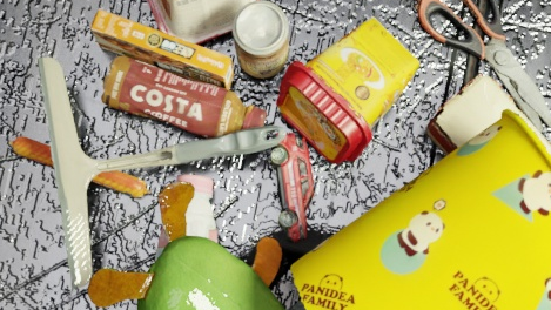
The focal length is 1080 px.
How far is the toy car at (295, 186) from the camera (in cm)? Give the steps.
Edge pixels: (287, 132), (302, 238)
Real size ~ 11.5 cm
Size in the image = sqrt((302 - 287)**2 + (238 - 132)**2) = 107 px
Distance from the camera = focal length * real size / size in the image = 1080 * 11.5 / 107 = 116.1 cm
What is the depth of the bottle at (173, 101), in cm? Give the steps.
Edge pixels: (105, 74), (262, 125)
Real size ~ 17.8 cm
Size in the image = sqrt((262 - 105)**2 + (125 - 74)**2) = 165 px
Distance from the camera = focal length * real size / size in the image = 1080 * 17.8 / 165 = 116.5 cm
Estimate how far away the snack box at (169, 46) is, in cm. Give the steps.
Edge pixels: (90, 24), (233, 77)
Real size ~ 16.5 cm
Size in the image = sqrt((233 - 90)**2 + (77 - 24)**2) = 153 px
Distance from the camera = focal length * real size / size in the image = 1080 * 16.5 / 153 = 116.5 cm
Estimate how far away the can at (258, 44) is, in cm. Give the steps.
Edge pixels: (261, 0), (261, 79)
Real size ~ 8.5 cm
Size in the image = 79 - 0 = 79 px
Distance from the camera = focal length * real size / size in the image = 1080 * 8.5 / 79 = 116.2 cm
